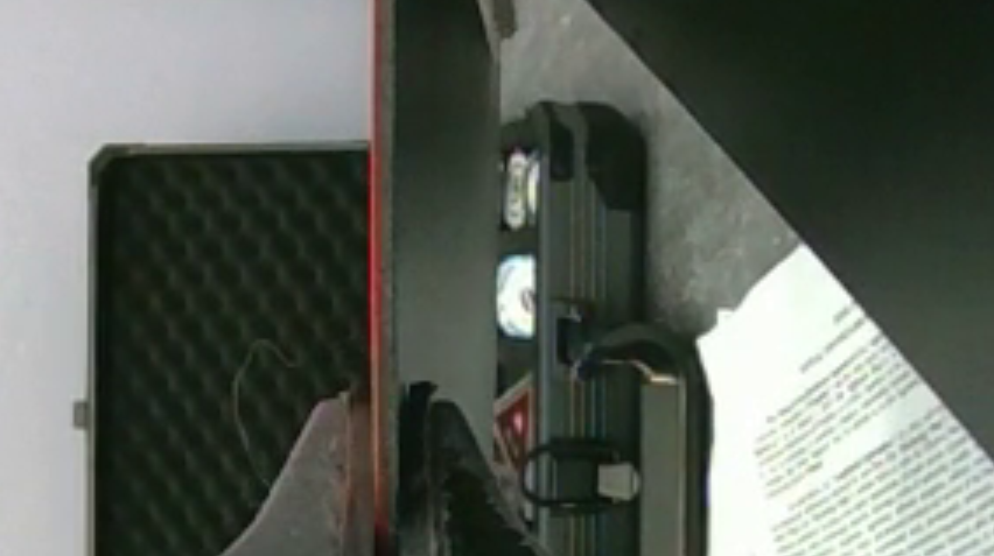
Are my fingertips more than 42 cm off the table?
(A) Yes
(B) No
B

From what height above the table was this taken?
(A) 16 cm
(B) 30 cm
B

